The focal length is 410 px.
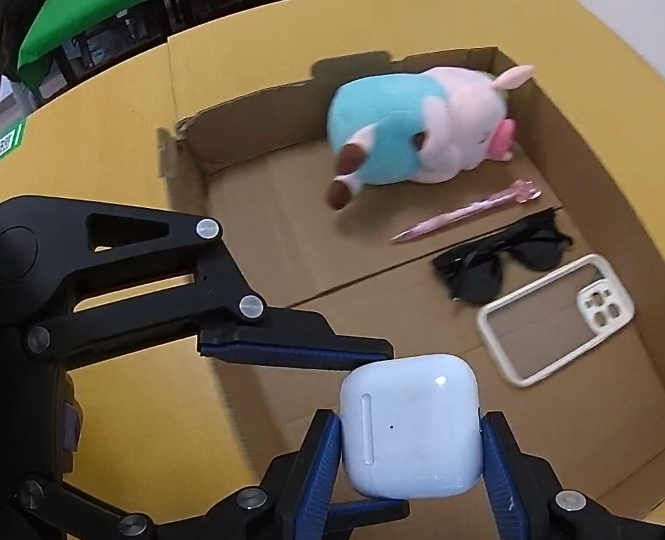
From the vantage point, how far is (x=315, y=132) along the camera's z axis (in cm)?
40.5

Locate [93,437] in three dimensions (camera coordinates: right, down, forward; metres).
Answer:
(-0.225, 0.140, 0.304)

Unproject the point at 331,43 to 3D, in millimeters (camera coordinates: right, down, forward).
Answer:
(-14, -316, 509)

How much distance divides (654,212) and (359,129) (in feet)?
1.20

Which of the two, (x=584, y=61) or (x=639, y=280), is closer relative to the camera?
(x=639, y=280)

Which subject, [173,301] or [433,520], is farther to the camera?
[433,520]

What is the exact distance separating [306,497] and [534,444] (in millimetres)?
271

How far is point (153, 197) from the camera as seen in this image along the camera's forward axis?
1.341 ft

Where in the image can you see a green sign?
(11, 142)

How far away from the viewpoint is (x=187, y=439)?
0.988ft

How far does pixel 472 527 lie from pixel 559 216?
30.4 centimetres

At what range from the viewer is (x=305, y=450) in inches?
3.85

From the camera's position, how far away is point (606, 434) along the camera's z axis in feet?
0.89

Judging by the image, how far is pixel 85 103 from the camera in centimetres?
50.4

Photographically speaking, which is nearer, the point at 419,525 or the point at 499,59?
the point at 419,525

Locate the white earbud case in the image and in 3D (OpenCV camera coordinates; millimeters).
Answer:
[411,425], at (21, 43, 106)

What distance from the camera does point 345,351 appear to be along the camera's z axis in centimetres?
12.3

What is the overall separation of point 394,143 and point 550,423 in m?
0.26

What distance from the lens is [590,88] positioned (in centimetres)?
47.2
